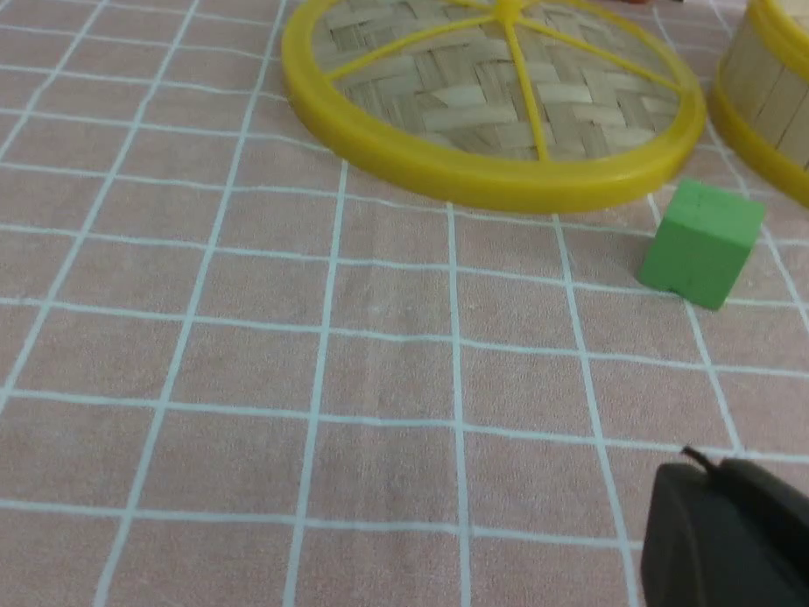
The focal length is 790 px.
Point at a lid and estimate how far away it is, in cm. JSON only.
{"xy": [493, 102], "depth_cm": 37.0}
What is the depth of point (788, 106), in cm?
38.0
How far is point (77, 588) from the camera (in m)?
0.210
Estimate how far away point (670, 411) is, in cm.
28.1
